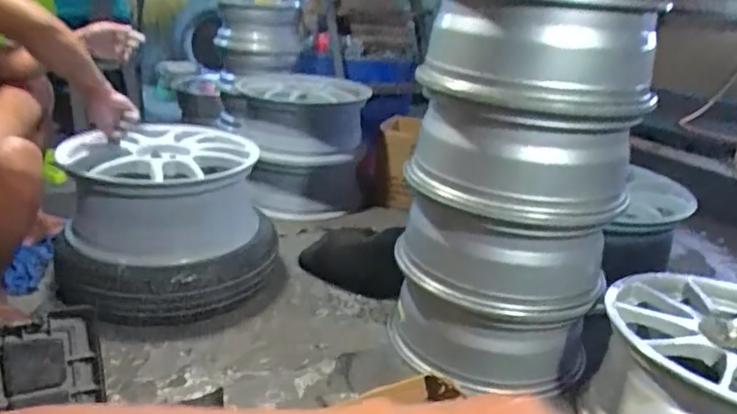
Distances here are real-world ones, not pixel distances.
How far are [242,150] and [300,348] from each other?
547mm

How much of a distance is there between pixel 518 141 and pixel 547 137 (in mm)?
50

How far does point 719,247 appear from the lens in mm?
2060

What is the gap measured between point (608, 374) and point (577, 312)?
131 mm

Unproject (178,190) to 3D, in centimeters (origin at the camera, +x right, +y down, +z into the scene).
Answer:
(-43.5, -3.9, 131.9)

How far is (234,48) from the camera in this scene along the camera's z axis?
241.9cm

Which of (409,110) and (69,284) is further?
(409,110)

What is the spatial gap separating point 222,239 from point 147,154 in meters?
0.332

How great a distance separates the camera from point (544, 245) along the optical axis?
1093 mm

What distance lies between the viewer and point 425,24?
2183 mm

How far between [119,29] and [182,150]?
0.353 metres

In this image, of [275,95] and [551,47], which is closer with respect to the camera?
[551,47]

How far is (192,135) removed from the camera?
64.00 inches

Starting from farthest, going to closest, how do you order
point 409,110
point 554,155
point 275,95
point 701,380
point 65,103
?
point 409,110, point 65,103, point 275,95, point 554,155, point 701,380

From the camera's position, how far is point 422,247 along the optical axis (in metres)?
1.268

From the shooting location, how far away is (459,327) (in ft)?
4.262

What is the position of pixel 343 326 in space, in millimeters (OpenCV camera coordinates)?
(-61, 291, 1394)

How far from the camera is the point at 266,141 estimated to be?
6.665ft

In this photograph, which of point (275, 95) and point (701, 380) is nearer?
point (701, 380)

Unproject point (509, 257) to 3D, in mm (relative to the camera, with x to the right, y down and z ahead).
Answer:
(273, 97, 1111)

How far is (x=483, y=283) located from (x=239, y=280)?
0.605m

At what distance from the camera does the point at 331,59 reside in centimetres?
246.3

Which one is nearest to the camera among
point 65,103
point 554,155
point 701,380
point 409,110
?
point 701,380
